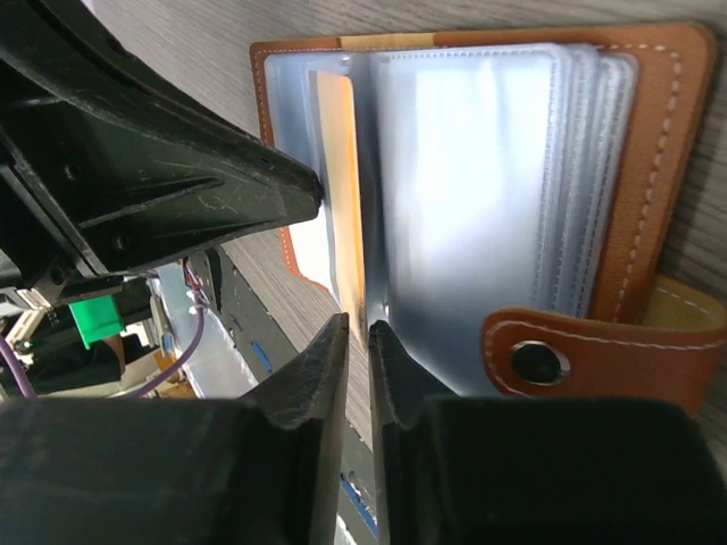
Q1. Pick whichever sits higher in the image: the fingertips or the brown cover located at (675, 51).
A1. the brown cover located at (675, 51)

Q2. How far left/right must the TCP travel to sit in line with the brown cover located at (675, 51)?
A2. right by 0.052 m

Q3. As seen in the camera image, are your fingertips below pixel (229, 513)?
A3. no

